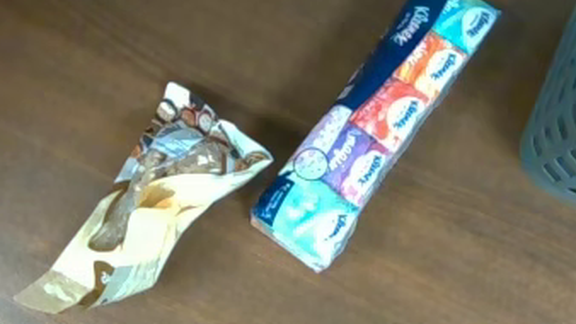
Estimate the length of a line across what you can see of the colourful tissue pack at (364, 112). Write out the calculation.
Real size ≈ 6.6 cm
Opposite edges: (340, 96), (409, 143)
Apparent size = √((409 - 340)² + (143 - 96)²) = 83 px
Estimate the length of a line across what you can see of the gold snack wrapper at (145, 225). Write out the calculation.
Real size ≈ 17.5 cm
Opposite edges: (88, 306), (222, 120)
Apparent size = √((222 - 88)² + (306 - 120)²) = 229 px
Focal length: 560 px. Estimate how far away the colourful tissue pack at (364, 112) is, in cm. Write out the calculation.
Distance = focal length · real size / apparent size = 560 · 6.6 / 83 = 44.5 cm
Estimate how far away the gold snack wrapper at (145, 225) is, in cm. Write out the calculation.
Distance = focal length · real size / apparent size = 560 · 17.5 / 229 = 42.8 cm
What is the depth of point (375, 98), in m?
0.442
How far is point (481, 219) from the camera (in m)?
0.486
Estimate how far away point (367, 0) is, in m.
0.529
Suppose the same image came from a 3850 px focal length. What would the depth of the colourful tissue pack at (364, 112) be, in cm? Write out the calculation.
Distance = focal length · real size / apparent size = 3850 · 6.6 / 83 = 306.1 cm
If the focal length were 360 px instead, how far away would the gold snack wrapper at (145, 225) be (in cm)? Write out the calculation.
Distance = focal length · real size / apparent size = 360 · 17.5 / 229 = 27.5 cm
